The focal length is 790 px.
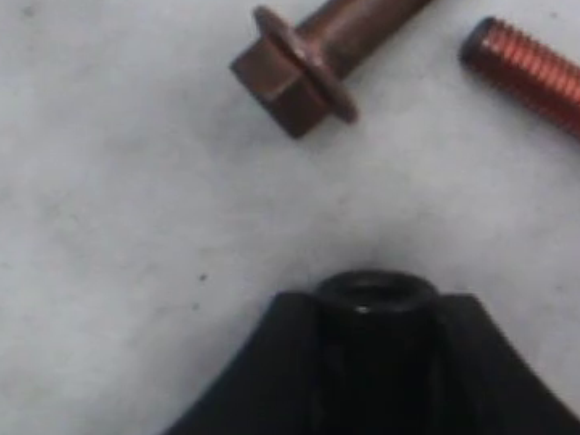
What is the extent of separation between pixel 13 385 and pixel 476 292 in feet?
0.232

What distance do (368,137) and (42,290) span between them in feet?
0.172

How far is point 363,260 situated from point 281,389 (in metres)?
0.036

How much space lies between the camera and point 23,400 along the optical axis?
0.126 m

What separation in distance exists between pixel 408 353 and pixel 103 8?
64 mm

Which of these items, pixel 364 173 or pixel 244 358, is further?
pixel 364 173

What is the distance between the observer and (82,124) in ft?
0.383

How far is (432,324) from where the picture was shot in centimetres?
11.1

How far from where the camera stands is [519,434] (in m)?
0.080

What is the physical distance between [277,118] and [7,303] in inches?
1.96

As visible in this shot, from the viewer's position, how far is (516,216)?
122 mm

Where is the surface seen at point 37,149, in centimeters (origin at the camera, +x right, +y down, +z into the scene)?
(-3.6, -1.0, 11.7)

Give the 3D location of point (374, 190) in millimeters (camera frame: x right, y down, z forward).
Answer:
(13, -4, 120)

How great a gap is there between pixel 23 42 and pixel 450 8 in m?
0.061

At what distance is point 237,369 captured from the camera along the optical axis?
9.5 cm

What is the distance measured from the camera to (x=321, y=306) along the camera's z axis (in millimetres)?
112

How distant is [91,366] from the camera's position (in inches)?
4.93

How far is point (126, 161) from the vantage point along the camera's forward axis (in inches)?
4.65

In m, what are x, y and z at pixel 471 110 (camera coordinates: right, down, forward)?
(0.028, -0.016, 0.118)
